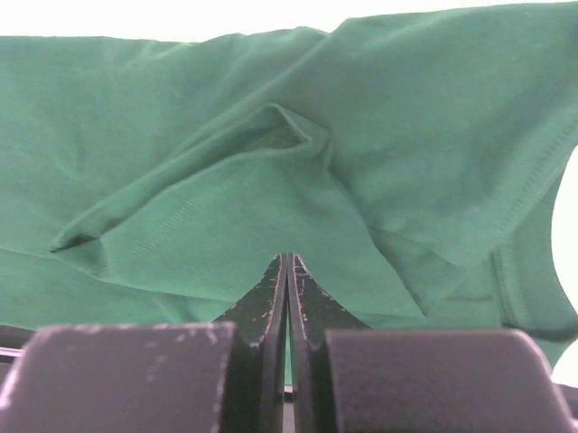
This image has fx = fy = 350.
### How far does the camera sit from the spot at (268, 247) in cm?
about 20.3 centimetres

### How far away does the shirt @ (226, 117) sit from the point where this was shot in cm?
about 17.2 centimetres

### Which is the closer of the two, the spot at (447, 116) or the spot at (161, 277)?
the spot at (447, 116)

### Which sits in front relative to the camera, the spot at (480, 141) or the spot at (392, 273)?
the spot at (480, 141)

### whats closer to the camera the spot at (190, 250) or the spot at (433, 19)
the spot at (433, 19)

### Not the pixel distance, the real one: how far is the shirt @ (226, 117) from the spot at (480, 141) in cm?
about 12.0 centimetres

